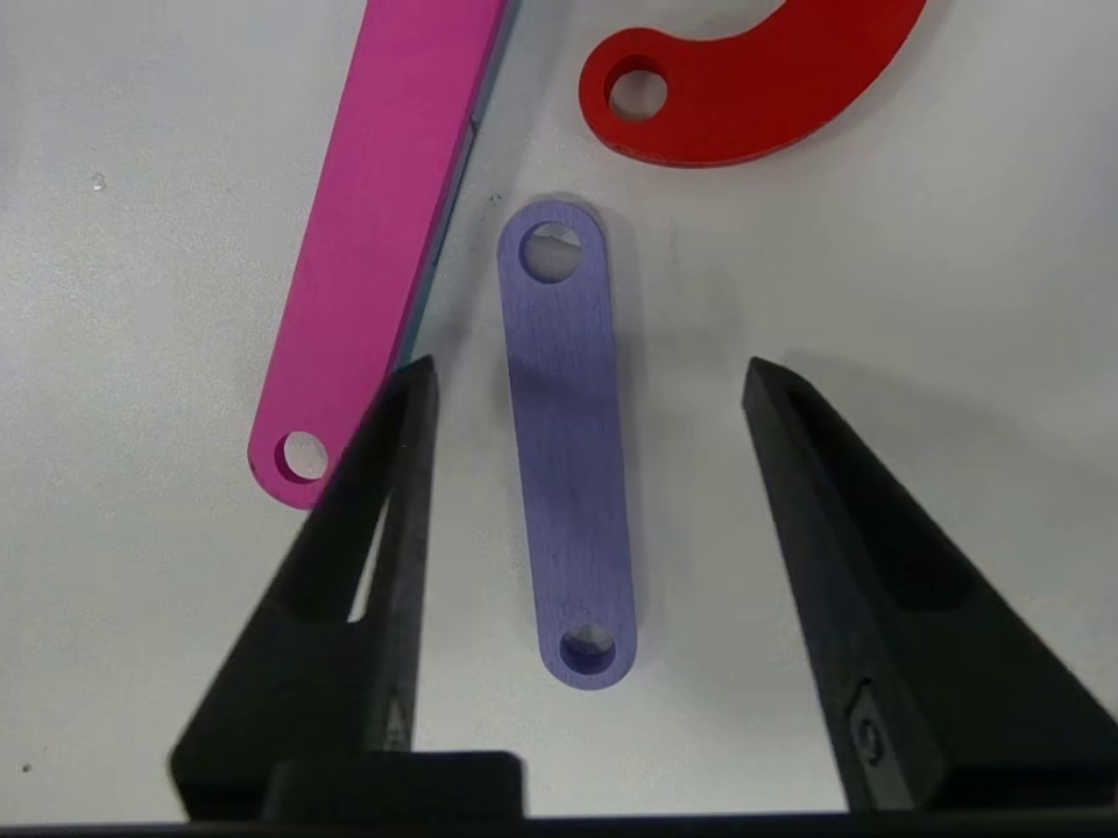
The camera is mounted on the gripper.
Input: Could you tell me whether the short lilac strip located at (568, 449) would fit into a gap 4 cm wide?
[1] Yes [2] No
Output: 1
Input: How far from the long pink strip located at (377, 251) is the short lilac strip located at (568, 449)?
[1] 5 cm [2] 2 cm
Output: 1
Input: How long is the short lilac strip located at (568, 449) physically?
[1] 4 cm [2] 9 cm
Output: 2
